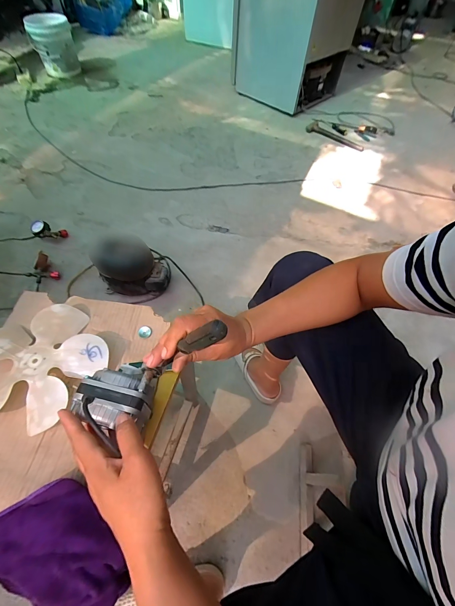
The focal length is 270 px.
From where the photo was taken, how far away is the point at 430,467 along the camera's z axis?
239mm

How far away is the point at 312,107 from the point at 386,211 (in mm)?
979

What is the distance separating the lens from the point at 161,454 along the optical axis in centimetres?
72.9

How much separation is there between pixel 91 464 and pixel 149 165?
1435 millimetres

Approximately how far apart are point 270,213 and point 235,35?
104.4cm

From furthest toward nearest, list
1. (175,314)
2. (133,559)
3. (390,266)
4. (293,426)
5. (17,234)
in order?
(17,234) → (175,314) → (293,426) → (390,266) → (133,559)

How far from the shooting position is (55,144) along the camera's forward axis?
1386 mm

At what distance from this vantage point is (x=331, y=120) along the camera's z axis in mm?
1694

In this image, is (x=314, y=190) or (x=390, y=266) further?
(x=314, y=190)

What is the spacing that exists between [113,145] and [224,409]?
4.522 feet

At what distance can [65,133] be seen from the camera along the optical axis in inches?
57.09

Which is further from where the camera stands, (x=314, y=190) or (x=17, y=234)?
(x=314, y=190)

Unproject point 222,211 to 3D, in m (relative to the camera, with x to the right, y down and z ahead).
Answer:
(-0.024, -0.425, 1.256)

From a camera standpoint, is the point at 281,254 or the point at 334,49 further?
the point at 334,49

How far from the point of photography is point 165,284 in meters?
0.95

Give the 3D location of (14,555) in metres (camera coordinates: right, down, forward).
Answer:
(-0.215, 0.255, 0.273)

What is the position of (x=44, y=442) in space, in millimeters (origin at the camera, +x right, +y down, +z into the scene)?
(-239, 183, 355)

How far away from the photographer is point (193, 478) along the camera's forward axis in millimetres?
708

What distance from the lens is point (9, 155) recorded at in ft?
4.32

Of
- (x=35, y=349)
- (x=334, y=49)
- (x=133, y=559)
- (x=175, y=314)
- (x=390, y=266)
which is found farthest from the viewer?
(x=334, y=49)

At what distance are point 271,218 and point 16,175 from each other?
1.21 m

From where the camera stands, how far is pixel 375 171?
1.44 m

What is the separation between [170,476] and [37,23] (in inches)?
89.44
